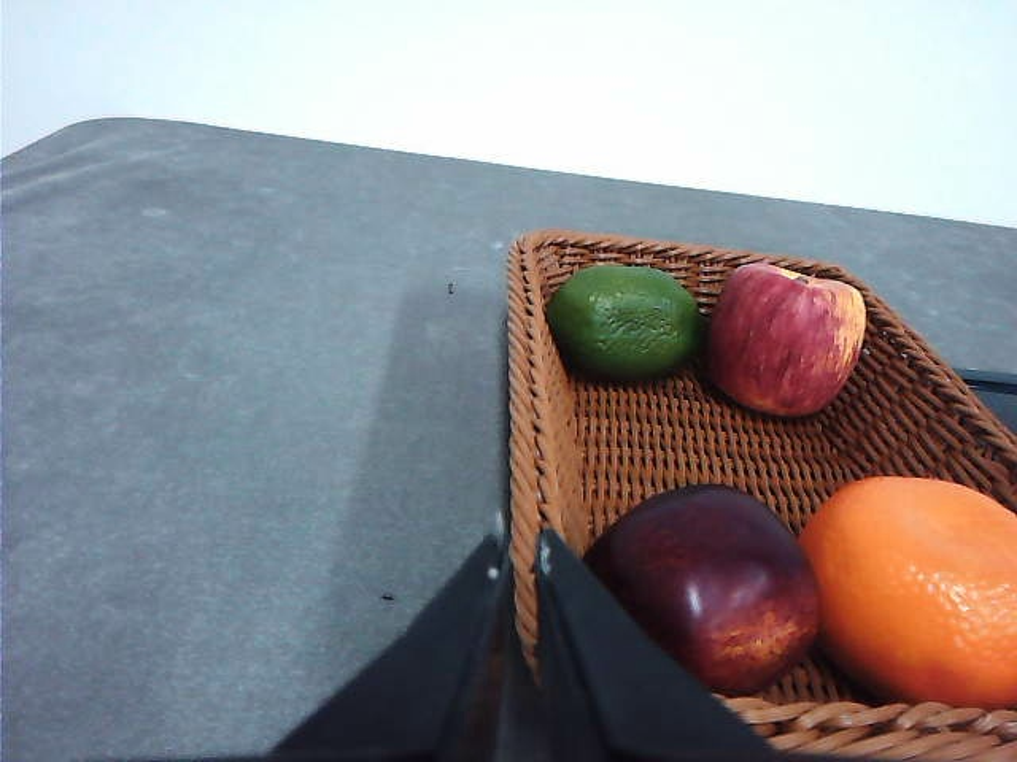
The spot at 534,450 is 0.066 metres above the table.
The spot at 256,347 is 0.000 metres above the table.
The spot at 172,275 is 0.000 metres above the table.
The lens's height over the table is 0.208 metres.
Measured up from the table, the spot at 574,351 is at 0.035 metres.
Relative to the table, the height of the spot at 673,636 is 0.055 metres.
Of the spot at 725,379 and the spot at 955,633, the spot at 725,379 is lower.
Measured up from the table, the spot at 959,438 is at 0.054 metres.
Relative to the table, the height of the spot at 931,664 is 0.050 metres.
